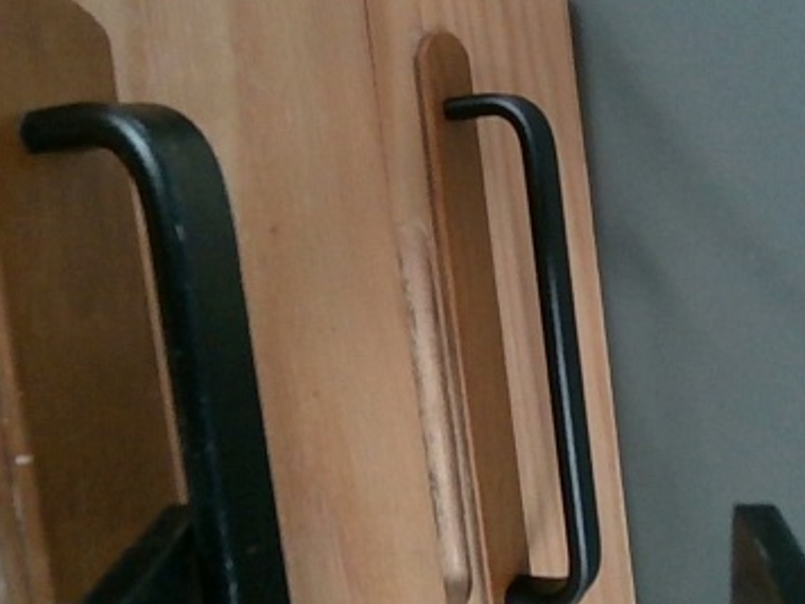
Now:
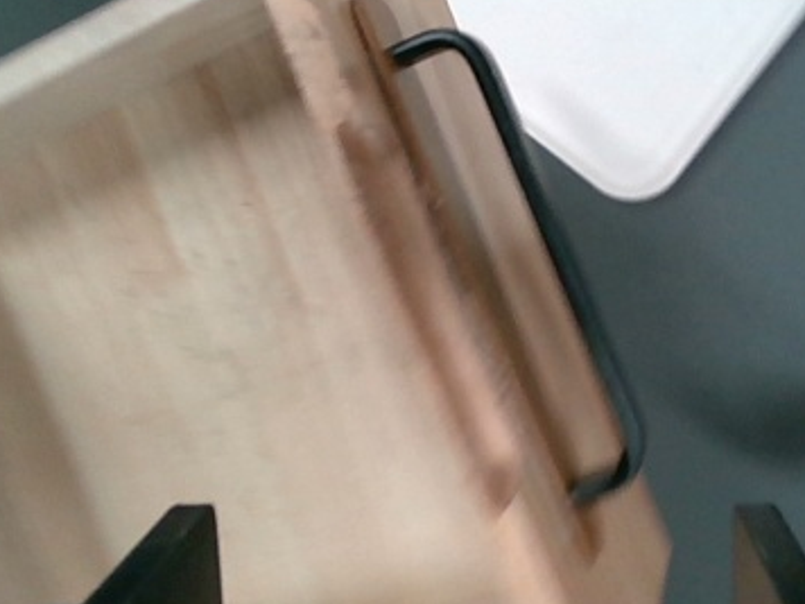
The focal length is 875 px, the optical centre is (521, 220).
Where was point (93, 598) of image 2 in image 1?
on the gripper
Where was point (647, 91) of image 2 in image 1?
out of view
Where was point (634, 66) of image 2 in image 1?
out of view
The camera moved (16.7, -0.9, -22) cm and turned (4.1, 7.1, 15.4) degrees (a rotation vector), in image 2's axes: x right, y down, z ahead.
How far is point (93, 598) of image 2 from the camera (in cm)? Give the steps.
Match in image 1: it moves with the camera, so can't triangulate
Depth ≈ 11.3 cm
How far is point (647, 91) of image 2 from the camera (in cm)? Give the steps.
Match in image 1: out of view, so can't triangulate
Depth ≈ 53.6 cm
